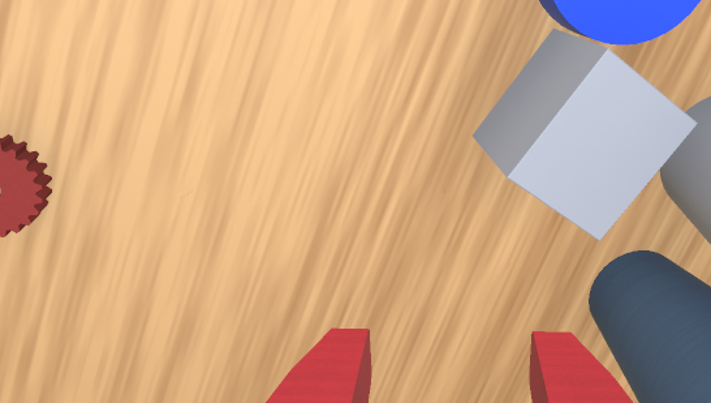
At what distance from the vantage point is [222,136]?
0.843 feet

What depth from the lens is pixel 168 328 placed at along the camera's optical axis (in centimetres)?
28.9

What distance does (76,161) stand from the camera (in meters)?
0.257

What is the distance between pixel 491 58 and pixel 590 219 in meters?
0.077

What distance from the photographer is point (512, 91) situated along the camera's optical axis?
0.251m

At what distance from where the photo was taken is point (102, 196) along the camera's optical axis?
0.864ft

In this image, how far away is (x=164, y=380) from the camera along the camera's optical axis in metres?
0.299

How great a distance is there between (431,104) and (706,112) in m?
0.117

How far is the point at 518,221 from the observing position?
28.2 centimetres

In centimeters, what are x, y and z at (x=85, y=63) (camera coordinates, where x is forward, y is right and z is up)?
(24.3, -9.9, 5.2)

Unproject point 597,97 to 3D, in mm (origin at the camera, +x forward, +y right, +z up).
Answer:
(207, 83, 36)

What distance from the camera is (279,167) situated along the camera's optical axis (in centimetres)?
26.4
